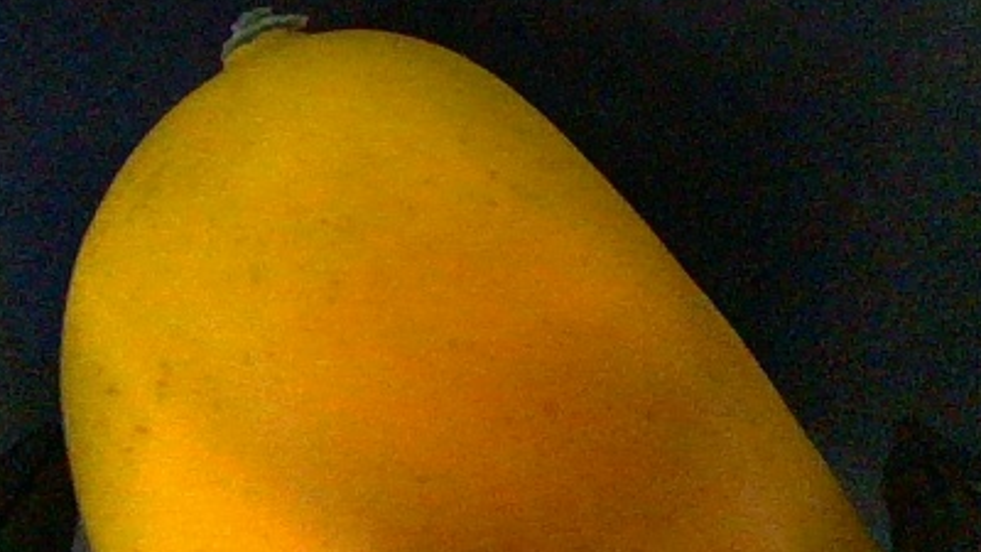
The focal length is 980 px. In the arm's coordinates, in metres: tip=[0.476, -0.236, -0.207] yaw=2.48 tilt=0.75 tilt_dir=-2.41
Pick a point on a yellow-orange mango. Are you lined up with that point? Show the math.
Yellow-orange mango: pixel (452, 467)
Spot straight below the gripper: (455, 451)
Offset right in the image ≈ -0.008 m
Offset up in the image ≈ -0.001 m
Image right, in the arm's axes = (cos(yaw), sin(yaw)) = (cos(2.48), sin(2.48)) = (-0.789, 0.614)
Image up, in the arm's axes = (-sin(yaw), cos(yaw)) = (-0.614, -0.789)
Move = offset right × image right + offset up × image up = -0.008 × (-0.789, 0.614) + (-0.001) × (-0.614, -0.789) = (0.007, -0.004) m
Goal = tip + move = (0.476, -0.236) + (0.007, -0.004) = (0.483, -0.240) m
Distance to move = √(0.007² + (-0.004)²) = 0.008 m
Lined up (within 0.02 m)? 0.008 < 0.02, so yes
